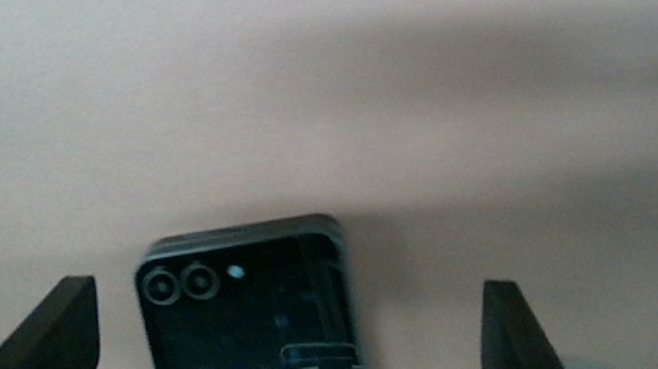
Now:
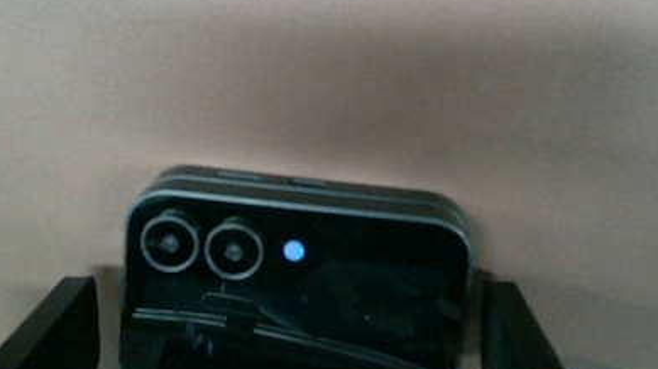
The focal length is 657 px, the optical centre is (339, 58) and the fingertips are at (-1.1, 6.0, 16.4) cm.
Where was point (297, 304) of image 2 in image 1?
[248, 304]
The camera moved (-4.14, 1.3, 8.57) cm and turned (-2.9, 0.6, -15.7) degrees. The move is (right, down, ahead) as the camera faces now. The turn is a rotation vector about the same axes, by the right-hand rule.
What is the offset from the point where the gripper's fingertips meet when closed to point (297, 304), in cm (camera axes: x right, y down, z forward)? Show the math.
Same point in image 1: (248, 304)
Lens distortion: small
With the camera's turn undone = (248, 304) rotated by (2.9, -0.6, 15.7) degrees = (185, 234)
Disparity in x = 185 − 297 = -112 px
Pixels from centre = 185 − 339 = -154 px
Depth = (focal length × move right − pixels from centre × move ahead) ÷ disparity = (657 × (-4.14) − (-154) × 8.57) ÷ (-112) = (-2719.98 − (-1319.78)) ÷ (-112) = -1400.2 ÷ (-112) = 12.5 cm
Right of the camera = (x − centre x) × depth ÷ focal length = (297 − 339) × 12.5 ÷ 657 = -0.8 cm
Down from the camera = (y − centre y) × depth ÷ focal length = (304 − 58) × 12.5 ÷ 657 = 4.7 cm
From the fingertips = (right, down, depth) − fingertips = (-0.8, 4.7, 12.5) − (-1.1, 6.0, 16.4) = (0.3, -1.3, -3.9) cm
Between the fingers? maybe
